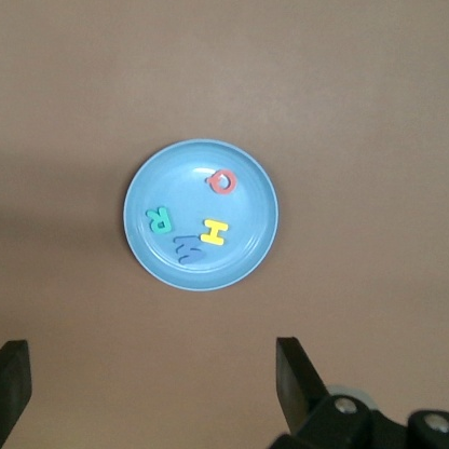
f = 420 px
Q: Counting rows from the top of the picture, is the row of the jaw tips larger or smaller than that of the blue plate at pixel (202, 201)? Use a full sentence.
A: The row number is larger for the jaw tips.
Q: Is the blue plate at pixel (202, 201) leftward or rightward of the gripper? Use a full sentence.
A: In the photo, the blue plate at pixel (202, 201) is found to the right of the gripper.
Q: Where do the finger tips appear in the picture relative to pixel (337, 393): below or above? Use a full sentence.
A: In the picture, the finger tips are above pixel (337, 393).
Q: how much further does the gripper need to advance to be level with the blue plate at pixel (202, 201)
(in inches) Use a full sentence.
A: The gripper's remaining advance to be level with the blue plate at pixel (202, 201) is 15.3 inches.
